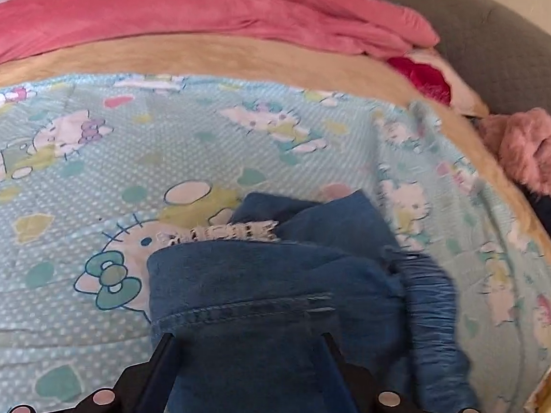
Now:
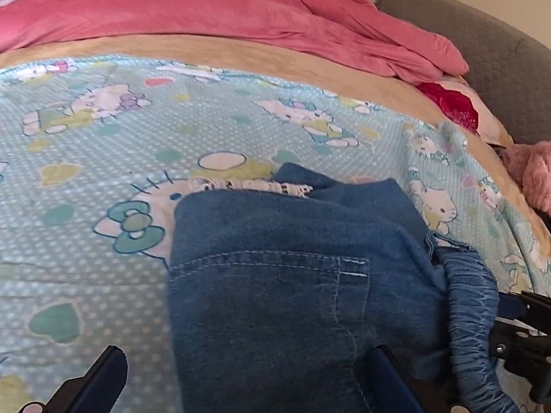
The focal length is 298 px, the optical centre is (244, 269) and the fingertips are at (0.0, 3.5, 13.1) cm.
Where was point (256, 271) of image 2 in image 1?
[228, 326]
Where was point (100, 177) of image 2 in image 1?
[72, 228]
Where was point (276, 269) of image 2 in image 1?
[246, 320]
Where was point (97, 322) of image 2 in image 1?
[95, 380]
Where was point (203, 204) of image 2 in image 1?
[172, 261]
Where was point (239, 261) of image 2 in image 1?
[211, 319]
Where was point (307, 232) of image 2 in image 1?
[271, 277]
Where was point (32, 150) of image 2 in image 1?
[2, 201]
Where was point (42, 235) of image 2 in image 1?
[28, 298]
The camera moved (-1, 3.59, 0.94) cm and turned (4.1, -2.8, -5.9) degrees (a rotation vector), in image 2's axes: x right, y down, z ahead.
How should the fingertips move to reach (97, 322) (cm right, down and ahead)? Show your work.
Same point in image 1: (95, 380)
Lens distortion: too large to triangulate
Estimated depth ≈ 12.7 cm
Right of the camera ≈ -6.9 cm
Down from the camera ≈ 2.5 cm
From the fingertips = (right, down, depth) - fingertips = (-6.9, 2.5, 12.7) - (0.0, 3.5, 13.1) = (-6.9, -1.0, -0.4) cm
Between the fingers? no
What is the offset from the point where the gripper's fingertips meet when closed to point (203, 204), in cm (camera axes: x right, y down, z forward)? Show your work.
Same point in image 1: (172, 261)
Lens distortion: small
Without the rotation = (172, 261) rotated by (-4.1, 2.8, 5.9) degrees = (187, 276)
Shift in y = 276 - 204 = 72 px
Pixels from centre = 276 - 269 = 7 px
Depth = (focal length * move down - pixels from centre * move ahead) / shift = (298 * 3.59 - 7 * 0.94) / 72 = (1069.82 - 6.58) / 72 = 1063.24 / 72 = 14.8 cm
Right of the camera = (x - centre x) * depth / focal length = (203 - 244) * 14.8 / 298 = -2.0 cm
Down from the camera = (y - centre y) * depth / focal length = (204 - 269) * 14.8 / 298 = -3.2 cm
From the fingertips = (right, down, depth) - fingertips = (-2.0, -3.2, 14.8) - (0.0, 3.5, 13.1) = (-2.0, -6.7, 1.7) cm
Between the fingers? no
